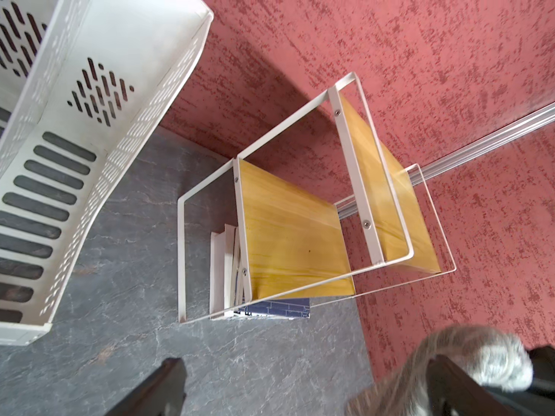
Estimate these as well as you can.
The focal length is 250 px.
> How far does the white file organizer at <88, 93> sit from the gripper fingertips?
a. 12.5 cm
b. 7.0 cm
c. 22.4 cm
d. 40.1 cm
d
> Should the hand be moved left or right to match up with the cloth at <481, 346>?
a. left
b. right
b
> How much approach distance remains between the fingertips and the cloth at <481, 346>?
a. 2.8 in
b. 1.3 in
a
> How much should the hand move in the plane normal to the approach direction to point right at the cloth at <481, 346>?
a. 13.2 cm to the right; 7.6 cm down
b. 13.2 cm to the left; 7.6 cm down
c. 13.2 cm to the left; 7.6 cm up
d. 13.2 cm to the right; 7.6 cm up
a
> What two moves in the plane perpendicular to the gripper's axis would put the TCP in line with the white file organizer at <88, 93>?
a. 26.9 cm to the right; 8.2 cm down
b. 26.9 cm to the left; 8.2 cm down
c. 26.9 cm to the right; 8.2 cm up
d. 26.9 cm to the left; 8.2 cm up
d
